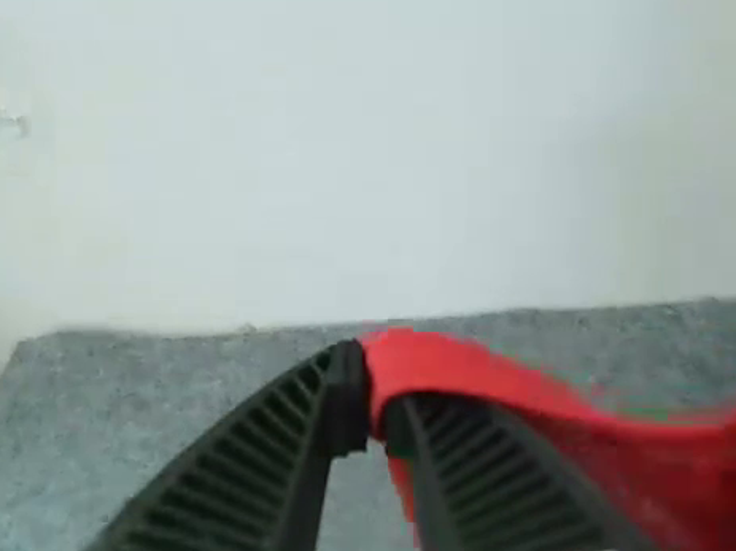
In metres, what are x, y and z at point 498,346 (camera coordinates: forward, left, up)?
(0.436, -0.080, -0.044)

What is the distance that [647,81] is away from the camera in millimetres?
321

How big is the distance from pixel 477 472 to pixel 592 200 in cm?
31.0

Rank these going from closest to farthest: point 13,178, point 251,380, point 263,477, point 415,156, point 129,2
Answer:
point 263,477 → point 129,2 → point 415,156 → point 13,178 → point 251,380

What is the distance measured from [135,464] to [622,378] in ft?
0.974

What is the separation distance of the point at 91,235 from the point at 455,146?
0.238 meters

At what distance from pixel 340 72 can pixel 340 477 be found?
22.1cm

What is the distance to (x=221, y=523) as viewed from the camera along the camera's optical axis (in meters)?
0.090

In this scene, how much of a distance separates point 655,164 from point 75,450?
0.394m

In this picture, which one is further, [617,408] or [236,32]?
[617,408]

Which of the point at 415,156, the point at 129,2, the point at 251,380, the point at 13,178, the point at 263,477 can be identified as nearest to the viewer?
the point at 263,477

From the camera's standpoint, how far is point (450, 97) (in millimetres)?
341

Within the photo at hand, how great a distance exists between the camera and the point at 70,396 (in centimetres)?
51.3

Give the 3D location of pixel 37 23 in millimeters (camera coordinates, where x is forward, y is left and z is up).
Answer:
(336, 152, 116)

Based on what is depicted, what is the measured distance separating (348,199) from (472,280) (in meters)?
0.097

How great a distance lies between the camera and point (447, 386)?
0.381ft

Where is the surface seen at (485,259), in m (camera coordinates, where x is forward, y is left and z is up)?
(0.427, -0.071, 0.010)

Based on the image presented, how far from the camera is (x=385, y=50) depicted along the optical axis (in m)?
0.325

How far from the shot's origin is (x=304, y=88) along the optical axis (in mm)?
348

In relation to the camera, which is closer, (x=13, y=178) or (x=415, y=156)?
(x=415, y=156)

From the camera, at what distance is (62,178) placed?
419 millimetres

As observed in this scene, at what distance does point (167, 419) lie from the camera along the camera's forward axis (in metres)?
0.474

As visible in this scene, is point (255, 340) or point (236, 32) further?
point (255, 340)
